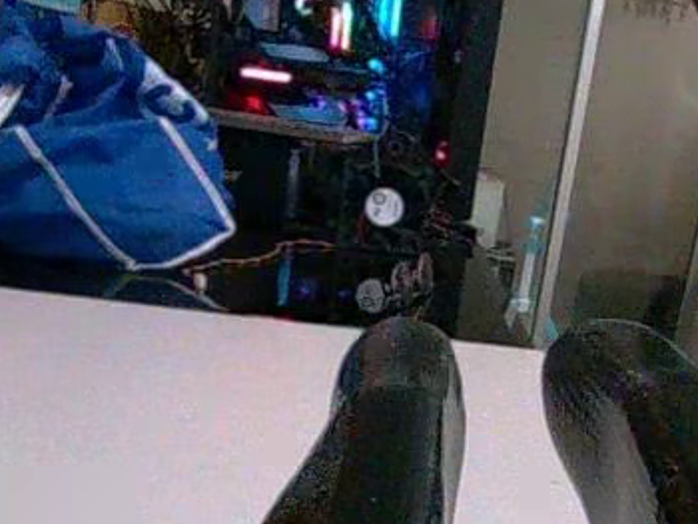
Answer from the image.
closer: pixel column 310, row 124 or the lit computer case near column 346, row 28: Pixel column 310, row 124
less depth (pixel column 411, row 186 vs pixel column 170, row 238): Pixel column 170, row 238
pixel column 573, row 465 distance from viewpoint: 9.5 cm
